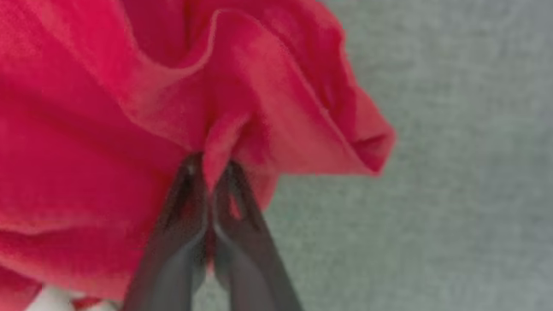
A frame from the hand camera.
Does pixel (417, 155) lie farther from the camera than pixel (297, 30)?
Yes.
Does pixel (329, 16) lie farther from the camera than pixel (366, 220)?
No.
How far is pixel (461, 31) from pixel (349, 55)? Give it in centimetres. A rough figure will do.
Measured in 3D, the distance from pixel (461, 31) to pixel (349, 55) is 3 centimeters.
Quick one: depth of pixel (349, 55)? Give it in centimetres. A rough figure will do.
The z-distance from the camera to pixel (349, 55) is 10 centimeters.
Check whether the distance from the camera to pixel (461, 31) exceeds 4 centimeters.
Yes.
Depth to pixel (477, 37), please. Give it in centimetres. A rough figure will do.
From where the picture was taken, pixel (477, 37) is about 11 centimeters away.
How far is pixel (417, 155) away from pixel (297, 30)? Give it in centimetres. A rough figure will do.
The actual distance between pixel (417, 155) and pixel (297, 30) is close to 5 centimeters.
